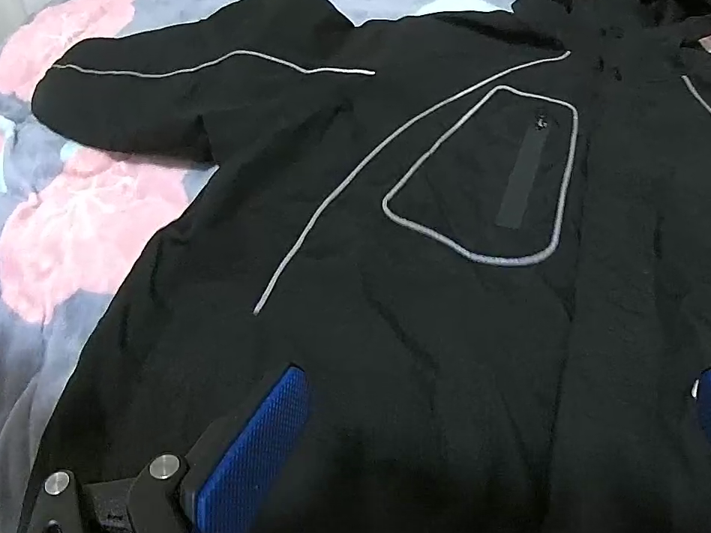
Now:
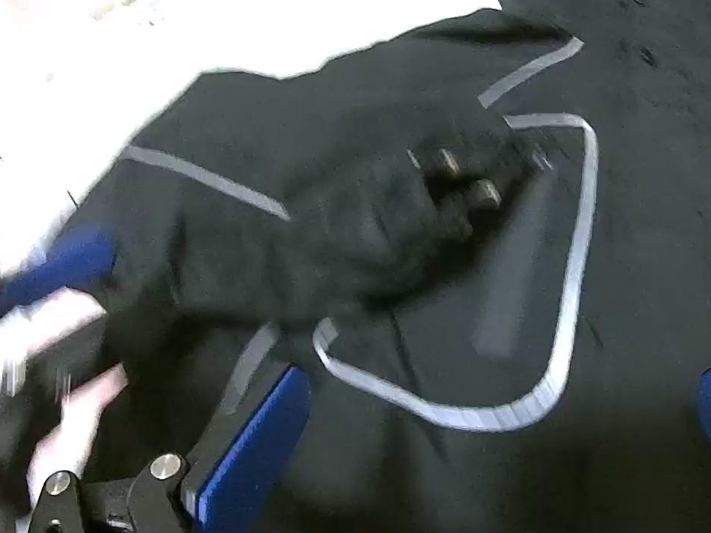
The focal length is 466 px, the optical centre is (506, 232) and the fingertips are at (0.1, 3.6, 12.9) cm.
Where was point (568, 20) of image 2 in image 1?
[564, 36]
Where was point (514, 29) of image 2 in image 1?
[525, 33]
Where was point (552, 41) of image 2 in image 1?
[552, 49]
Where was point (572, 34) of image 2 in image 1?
[566, 47]
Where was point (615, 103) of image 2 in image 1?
[591, 99]
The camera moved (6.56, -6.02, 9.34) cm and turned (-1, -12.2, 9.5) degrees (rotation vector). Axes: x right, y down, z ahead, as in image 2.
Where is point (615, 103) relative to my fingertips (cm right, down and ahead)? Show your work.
In image 1: (591, 99)
Lens distortion: small
With the camera's turn undone = (591, 99) rotated by (1, 12.2, -9.5) degrees = (673, 60)
Disparity in x = 673 - 615 = 58 px
Pixels from centre = 673 - 506 = 167 px
Depth = (focal length * move right - pixels from centre * move ahead) / disparity = (466 * 6.56 - 167 * 9.34) / 58 = (3056.96 - 1559.78) / 58 = 1497.18 / 58 = 25.8 cm
Right of the camera: about 6.3 cm
Down from the camera: about -7.5 cm
Offset = (right, down, depth) - fingertips = (6.3, -7.5, 25.8) - (0.1, 3.6, 12.9) = (6.2, -11.1, 12.9) cm
Between the fingers? no
